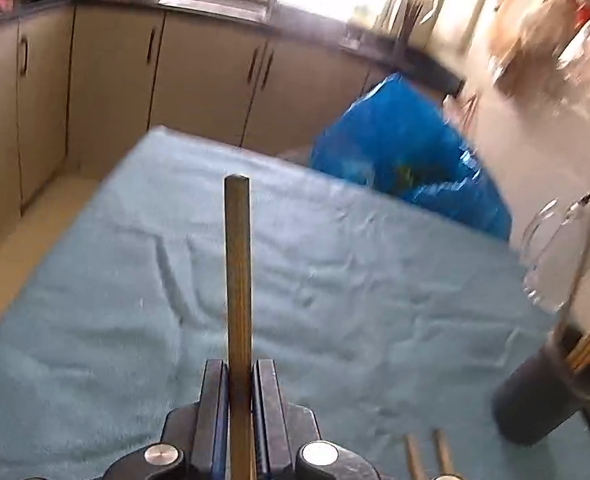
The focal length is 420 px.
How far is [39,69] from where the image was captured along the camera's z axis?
112.5cm

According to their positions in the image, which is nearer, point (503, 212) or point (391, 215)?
point (391, 215)

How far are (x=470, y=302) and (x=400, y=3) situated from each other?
1.72 m

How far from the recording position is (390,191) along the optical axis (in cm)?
88.8

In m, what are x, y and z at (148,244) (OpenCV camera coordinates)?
(-0.137, 0.004, 0.376)

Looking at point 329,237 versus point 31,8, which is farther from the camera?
point 31,8

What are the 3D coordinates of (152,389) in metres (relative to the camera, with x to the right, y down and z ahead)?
(-0.098, 0.104, 0.264)

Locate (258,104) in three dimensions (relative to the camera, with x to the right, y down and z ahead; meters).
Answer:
(-0.125, -0.491, 1.455)

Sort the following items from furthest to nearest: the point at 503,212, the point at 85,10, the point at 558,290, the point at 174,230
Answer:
1. the point at 85,10
2. the point at 503,212
3. the point at 558,290
4. the point at 174,230

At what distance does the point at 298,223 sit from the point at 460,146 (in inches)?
20.48

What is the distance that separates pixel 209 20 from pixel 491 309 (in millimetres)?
1269

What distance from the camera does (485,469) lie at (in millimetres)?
295

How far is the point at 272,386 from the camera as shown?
103 millimetres

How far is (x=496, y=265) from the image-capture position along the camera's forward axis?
580 mm

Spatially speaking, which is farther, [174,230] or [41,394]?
[174,230]

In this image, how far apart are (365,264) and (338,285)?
0.06m

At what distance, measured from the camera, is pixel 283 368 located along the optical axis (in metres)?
0.32

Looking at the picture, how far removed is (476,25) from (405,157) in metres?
0.87

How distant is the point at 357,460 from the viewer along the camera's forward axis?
0.245 ft

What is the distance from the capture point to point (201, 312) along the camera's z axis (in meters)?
0.34

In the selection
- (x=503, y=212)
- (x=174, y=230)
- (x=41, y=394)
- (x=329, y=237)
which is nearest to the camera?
(x=41, y=394)

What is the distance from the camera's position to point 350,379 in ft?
1.09

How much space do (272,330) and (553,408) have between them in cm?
26.6
